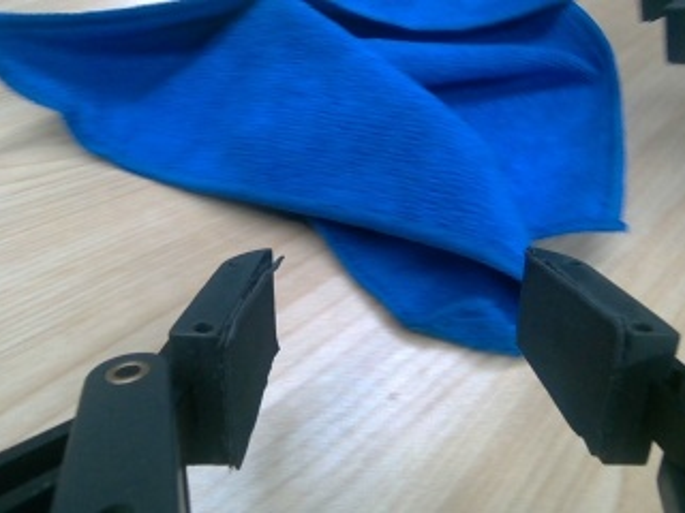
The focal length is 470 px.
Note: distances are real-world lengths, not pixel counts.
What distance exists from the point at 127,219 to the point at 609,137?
8.19 inches

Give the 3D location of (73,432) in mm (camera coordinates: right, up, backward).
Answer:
(-31, -21, -54)

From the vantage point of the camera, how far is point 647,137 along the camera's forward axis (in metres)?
0.222

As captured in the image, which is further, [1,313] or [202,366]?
[1,313]

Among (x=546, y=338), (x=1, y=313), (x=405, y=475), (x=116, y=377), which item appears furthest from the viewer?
(x=1, y=313)

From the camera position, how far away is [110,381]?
0.205 feet

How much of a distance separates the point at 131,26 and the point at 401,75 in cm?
11.5

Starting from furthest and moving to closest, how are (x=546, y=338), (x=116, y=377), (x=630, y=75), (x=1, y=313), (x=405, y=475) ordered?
(x=630, y=75)
(x=1, y=313)
(x=405, y=475)
(x=546, y=338)
(x=116, y=377)

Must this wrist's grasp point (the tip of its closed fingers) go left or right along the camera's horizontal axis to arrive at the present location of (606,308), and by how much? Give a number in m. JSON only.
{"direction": "right", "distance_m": 0.032}

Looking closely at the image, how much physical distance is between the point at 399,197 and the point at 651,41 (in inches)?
9.30

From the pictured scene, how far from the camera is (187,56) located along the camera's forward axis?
20.6 cm

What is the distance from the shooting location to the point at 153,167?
0.186m

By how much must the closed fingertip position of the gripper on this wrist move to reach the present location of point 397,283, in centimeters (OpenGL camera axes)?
(0.8, -0.2, -4.7)

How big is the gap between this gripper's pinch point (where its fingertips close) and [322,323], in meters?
0.046

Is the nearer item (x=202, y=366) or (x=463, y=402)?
(x=202, y=366)

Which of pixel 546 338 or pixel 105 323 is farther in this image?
pixel 105 323

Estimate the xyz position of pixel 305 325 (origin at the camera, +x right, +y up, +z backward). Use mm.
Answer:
(-12, -23, -153)

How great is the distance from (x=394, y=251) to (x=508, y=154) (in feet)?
0.253

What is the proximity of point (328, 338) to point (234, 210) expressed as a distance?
64mm

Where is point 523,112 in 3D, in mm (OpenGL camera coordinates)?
(86, 69, -219)

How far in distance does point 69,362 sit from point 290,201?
8.6cm

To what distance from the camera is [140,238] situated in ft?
0.553

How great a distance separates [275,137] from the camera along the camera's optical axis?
173 mm

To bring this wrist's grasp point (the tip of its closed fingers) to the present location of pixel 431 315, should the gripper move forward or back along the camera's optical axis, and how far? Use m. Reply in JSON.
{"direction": "forward", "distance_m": 0.040}

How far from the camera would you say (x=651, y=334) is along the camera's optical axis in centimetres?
6.8

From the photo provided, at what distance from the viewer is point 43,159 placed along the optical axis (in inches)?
7.39

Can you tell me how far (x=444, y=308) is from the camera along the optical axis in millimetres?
153
